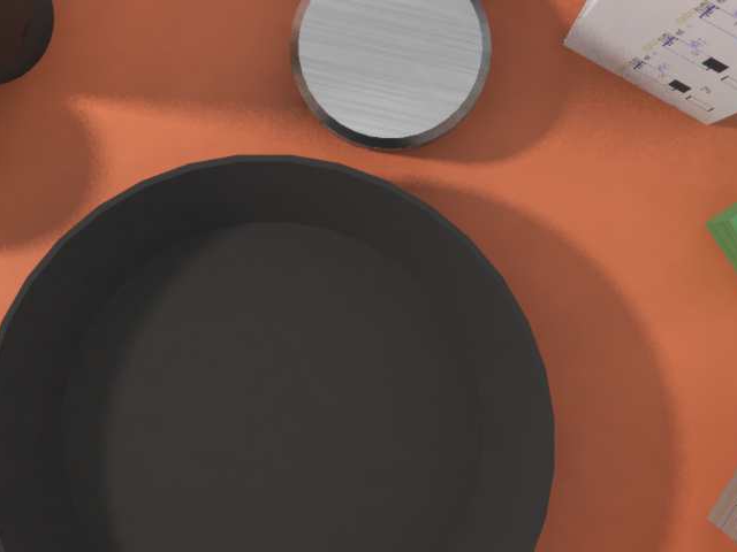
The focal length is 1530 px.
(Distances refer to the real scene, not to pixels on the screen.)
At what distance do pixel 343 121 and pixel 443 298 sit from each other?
0.295 ft

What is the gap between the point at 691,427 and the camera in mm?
676

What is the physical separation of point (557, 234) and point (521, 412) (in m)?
0.084

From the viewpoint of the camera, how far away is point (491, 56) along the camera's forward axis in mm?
675

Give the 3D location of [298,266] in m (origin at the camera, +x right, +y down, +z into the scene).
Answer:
(-0.031, -0.004, 0.673)

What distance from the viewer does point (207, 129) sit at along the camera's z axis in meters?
0.677

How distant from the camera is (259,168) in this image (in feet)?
2.087

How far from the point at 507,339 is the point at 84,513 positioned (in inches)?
7.94

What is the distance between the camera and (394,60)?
2.103 feet

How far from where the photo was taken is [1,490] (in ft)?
2.104

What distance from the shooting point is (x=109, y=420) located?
0.675m

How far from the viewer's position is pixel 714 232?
666 mm

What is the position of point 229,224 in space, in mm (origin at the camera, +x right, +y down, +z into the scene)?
(-61, -22, 672)

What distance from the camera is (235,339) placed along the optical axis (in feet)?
2.210

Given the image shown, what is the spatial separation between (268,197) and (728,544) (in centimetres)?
25.4

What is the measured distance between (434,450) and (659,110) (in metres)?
0.179

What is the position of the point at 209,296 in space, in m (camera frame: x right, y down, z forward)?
(-0.070, 0.009, 0.674)

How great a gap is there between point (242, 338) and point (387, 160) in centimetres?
10.1
